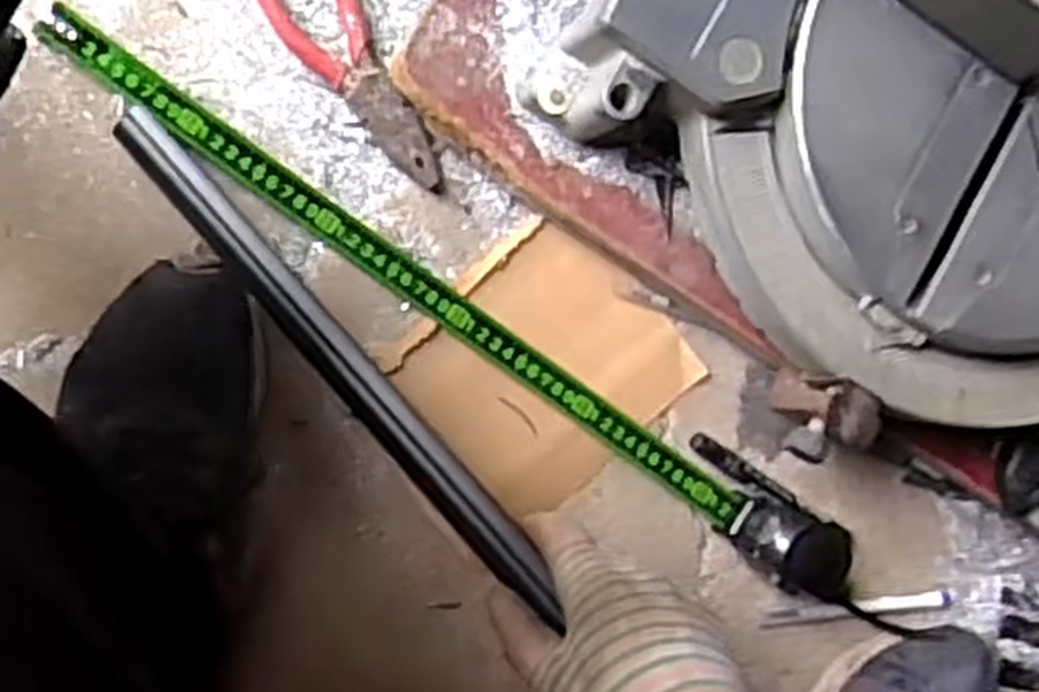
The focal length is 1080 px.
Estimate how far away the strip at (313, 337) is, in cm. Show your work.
Edge pixels: (119, 108), (564, 618)
True size ≈ 36.6 cm
Size in the image = √((564 − 119)² + (618 − 108)²) = 677 px
Distance = focal length × true size ÷ size in the image = 1080 × 36.6 ÷ 677 = 58.4 cm
